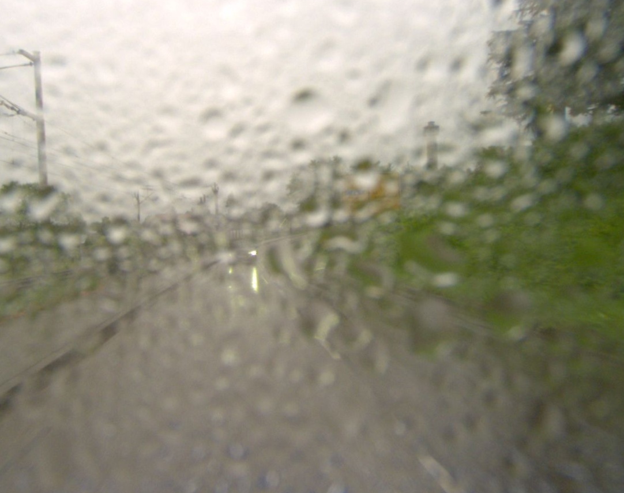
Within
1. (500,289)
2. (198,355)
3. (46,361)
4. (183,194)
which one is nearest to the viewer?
(46,361)

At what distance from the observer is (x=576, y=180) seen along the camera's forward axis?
21.8 metres

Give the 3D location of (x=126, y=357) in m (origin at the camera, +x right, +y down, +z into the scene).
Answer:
(-2.70, 1.59, 7.19)

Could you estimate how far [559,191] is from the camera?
22.5 metres

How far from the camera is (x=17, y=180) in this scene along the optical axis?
62077mm

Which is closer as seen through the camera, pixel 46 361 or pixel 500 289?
pixel 46 361

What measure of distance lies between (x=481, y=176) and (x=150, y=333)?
24.4 m

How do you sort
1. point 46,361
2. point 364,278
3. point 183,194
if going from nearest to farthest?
point 46,361, point 364,278, point 183,194

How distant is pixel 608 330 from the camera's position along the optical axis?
24.6ft

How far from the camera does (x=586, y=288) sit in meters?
9.45

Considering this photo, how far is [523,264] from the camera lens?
11.5 m

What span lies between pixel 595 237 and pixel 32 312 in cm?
1095

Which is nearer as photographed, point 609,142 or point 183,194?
point 609,142

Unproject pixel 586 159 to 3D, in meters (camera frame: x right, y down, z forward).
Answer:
(10.41, -3.40, 22.42)

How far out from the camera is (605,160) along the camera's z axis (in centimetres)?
2085

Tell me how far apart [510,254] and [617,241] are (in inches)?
99.9

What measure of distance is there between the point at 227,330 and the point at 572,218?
842cm

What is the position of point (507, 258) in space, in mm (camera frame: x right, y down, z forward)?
(4079, 248, 12176)

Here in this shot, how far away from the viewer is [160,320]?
10270 millimetres

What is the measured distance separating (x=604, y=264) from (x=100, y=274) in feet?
43.2

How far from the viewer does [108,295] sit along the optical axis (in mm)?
13611

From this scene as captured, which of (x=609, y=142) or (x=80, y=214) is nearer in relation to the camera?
(x=609, y=142)

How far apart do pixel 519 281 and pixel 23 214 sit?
197 ft
